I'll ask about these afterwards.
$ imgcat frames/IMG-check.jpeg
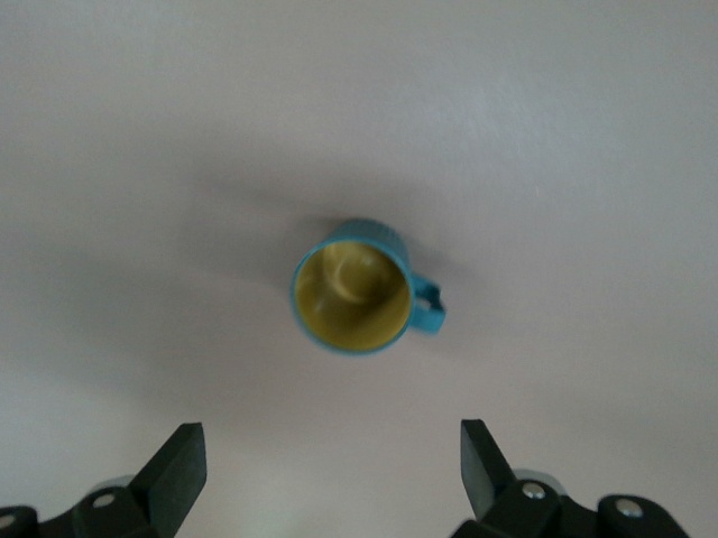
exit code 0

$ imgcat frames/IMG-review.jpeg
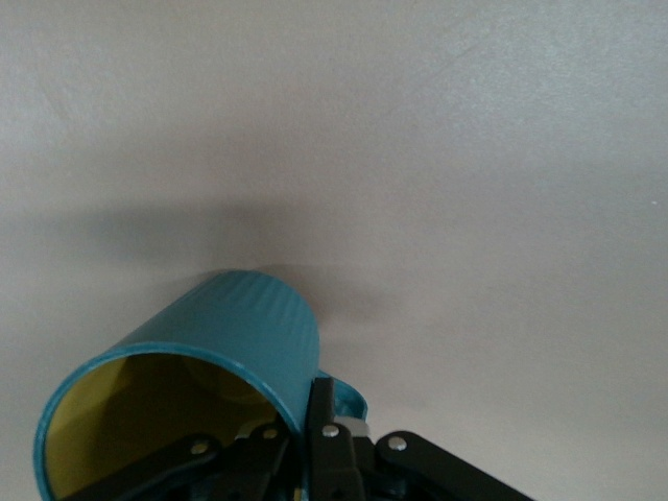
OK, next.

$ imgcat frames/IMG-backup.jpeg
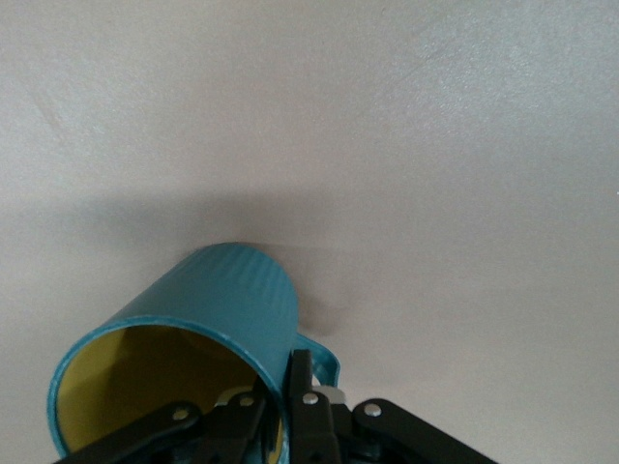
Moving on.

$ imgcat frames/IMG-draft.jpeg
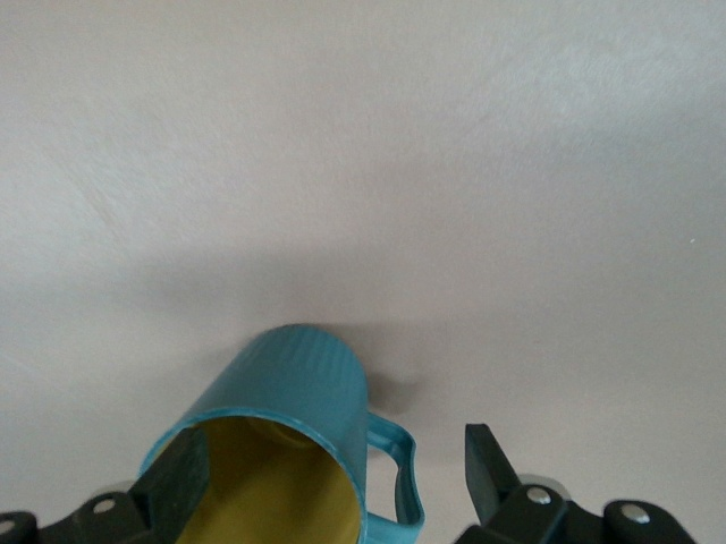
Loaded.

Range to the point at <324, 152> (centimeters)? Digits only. 21.5
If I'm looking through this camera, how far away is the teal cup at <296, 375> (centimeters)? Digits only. 17.8
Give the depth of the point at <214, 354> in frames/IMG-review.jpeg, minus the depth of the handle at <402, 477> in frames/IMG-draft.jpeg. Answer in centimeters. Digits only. -9.1
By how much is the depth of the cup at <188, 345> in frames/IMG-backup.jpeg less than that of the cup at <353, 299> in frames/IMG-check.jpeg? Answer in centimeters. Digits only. 15.5
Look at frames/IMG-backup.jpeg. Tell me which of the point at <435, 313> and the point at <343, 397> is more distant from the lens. point at <435, 313>
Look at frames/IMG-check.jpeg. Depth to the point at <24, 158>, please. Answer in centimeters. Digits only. 37.0
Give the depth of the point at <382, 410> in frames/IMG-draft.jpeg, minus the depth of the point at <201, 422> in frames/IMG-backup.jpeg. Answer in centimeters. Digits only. 13.0
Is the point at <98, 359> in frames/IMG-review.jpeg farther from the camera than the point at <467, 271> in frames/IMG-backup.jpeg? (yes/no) No
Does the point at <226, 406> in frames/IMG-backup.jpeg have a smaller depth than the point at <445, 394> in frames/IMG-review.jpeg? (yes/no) Yes
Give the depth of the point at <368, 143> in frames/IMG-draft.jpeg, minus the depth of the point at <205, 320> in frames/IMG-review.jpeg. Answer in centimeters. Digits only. 8.2
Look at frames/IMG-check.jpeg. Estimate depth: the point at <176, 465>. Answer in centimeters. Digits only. 12.7
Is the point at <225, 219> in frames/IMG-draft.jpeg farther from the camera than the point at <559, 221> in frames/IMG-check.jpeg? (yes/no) No
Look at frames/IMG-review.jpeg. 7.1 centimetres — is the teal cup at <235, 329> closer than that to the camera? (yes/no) No
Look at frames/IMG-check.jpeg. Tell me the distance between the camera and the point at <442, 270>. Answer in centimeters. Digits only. 35.7
